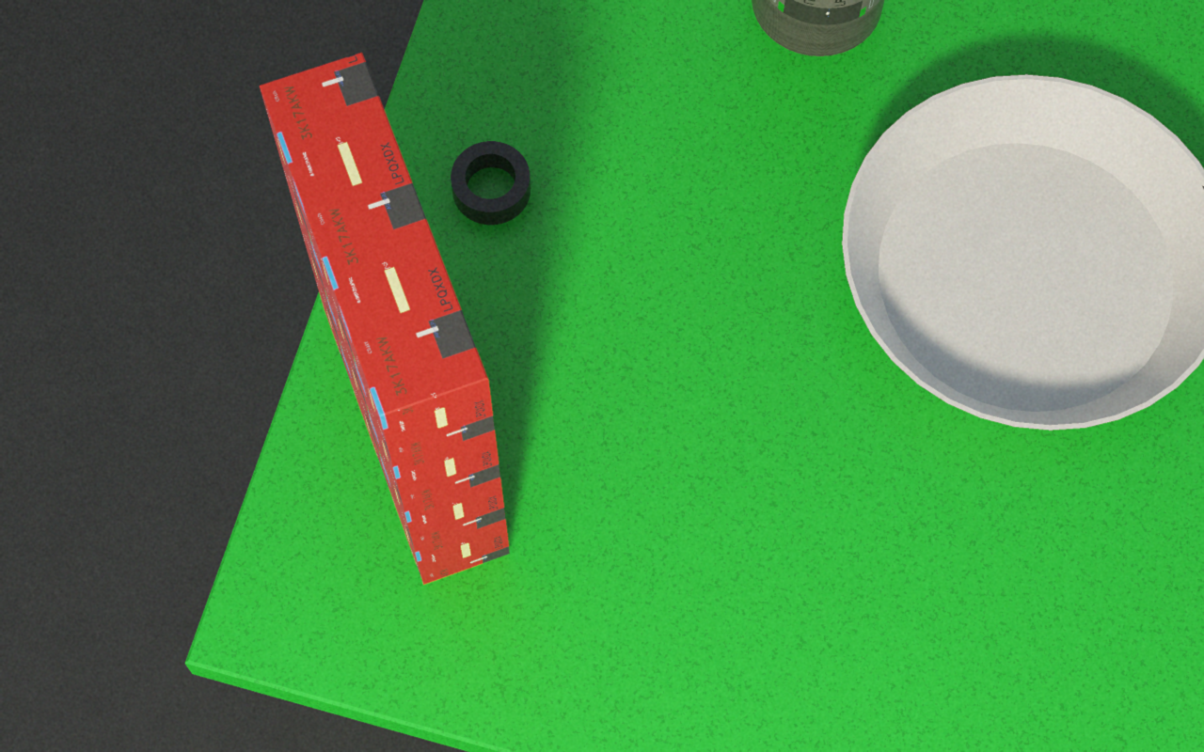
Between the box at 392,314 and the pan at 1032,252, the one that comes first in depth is the box.
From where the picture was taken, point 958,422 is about 1.3 m away.
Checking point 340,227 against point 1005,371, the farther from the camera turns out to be point 1005,371.
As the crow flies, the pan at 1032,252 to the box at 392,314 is 0.5 m.
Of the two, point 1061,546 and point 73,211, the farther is point 73,211.
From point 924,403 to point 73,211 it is 1.3 m.
